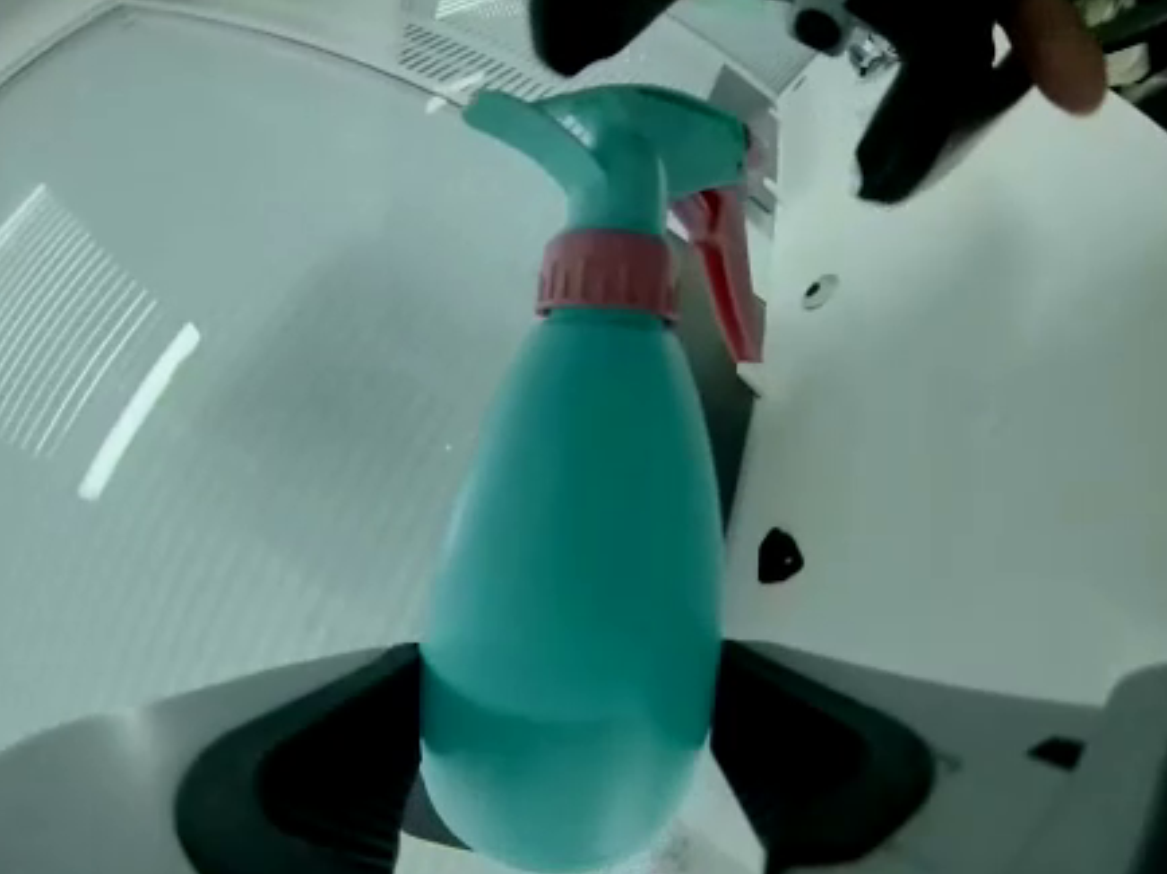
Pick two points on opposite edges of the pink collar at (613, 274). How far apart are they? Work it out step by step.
Real span: about 2.6 cm
Edge pixels: (541, 270), (672, 278)
Apparent span = sqrt((672 - 541)^2 + (278 - 270)^2) = 131 px
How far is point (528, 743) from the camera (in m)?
0.06
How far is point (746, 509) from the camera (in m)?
0.48
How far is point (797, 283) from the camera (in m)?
0.60
